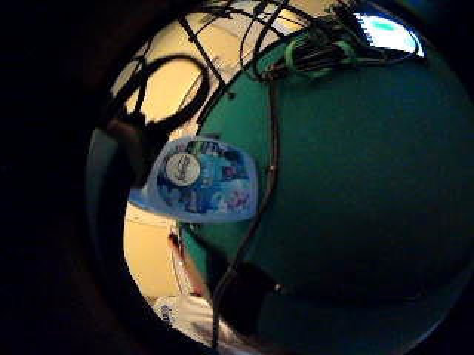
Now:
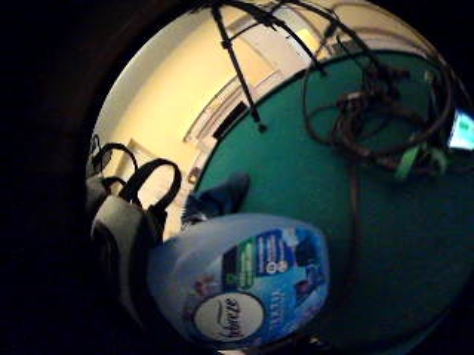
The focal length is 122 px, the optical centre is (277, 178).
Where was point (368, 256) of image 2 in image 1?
[290, 142]
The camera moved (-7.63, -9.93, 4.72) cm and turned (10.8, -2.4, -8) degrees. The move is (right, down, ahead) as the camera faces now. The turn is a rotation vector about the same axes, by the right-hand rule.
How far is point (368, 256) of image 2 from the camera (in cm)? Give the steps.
Match in image 1: (290, 142)
Lens distortion: too large to triangulate
Depth by eye ~ 9.1 cm
